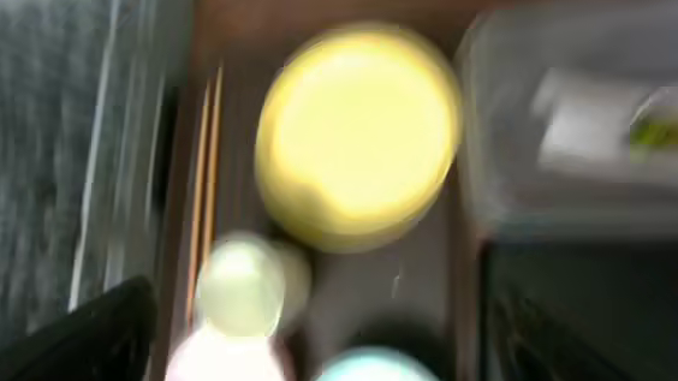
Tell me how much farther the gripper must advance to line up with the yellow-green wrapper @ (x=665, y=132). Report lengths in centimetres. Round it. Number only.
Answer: 19
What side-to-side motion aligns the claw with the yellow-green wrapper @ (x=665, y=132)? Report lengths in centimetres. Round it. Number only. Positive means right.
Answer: 24
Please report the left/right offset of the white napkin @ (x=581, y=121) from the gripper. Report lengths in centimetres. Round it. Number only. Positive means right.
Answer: 20
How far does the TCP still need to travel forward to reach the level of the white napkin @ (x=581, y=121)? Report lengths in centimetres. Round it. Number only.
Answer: 21
